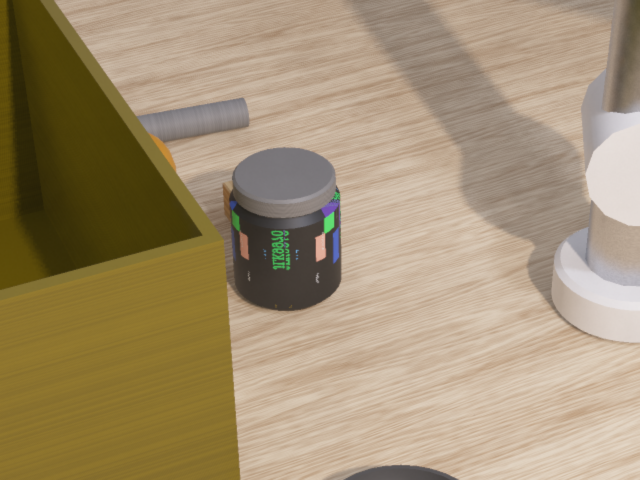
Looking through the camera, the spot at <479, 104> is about fifty-one inches away.
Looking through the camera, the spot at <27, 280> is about forty-three inches away.
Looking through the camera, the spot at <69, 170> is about forty inches away.
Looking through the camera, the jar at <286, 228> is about forty inches away.
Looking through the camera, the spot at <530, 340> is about forty inches away.
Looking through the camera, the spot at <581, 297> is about forty inches away.
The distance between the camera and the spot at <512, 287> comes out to forty-two inches.
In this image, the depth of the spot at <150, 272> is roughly twenty-nine inches.
